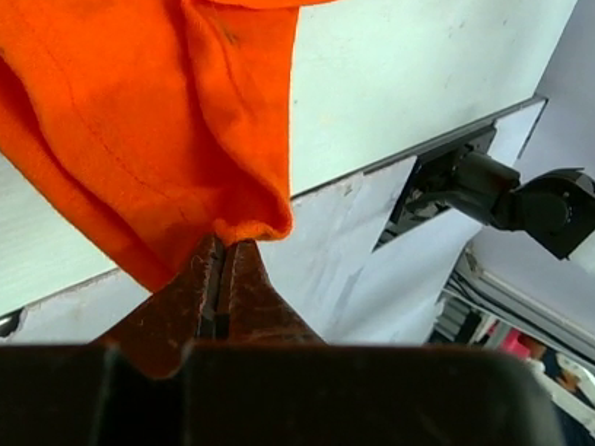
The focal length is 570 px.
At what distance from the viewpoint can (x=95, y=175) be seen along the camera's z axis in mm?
154

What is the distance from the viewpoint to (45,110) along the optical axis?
14.8 cm

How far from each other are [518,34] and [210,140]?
47.9 centimetres

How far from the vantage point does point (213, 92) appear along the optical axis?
0.199 m

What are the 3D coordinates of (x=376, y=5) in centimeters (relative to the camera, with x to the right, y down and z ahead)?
(4.6, -12.8, 33.2)

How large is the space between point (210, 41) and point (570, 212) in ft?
1.396

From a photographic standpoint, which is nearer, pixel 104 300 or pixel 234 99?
pixel 234 99

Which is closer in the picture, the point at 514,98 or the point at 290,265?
the point at 290,265

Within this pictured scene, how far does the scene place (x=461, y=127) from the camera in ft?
1.919

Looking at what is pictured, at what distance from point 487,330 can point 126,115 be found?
107.8 centimetres

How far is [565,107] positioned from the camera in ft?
2.596

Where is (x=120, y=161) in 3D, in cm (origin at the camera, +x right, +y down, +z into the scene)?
(-5.2, -1.8, 16.3)

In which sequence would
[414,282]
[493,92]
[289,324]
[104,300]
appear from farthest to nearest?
[414,282]
[493,92]
[104,300]
[289,324]

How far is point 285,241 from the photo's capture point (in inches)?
15.39

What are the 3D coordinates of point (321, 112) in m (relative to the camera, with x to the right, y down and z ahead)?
(0.014, -0.067, 0.347)

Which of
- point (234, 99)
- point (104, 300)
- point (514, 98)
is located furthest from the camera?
point (514, 98)

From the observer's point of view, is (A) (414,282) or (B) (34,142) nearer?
(B) (34,142)

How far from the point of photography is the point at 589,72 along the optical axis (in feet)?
2.481

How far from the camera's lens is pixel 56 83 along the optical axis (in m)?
0.153

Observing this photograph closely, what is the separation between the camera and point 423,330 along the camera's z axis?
0.988 m

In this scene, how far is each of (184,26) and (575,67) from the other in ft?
2.314

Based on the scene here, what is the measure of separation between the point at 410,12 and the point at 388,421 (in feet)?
1.230

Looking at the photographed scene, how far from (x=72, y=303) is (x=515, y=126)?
631mm
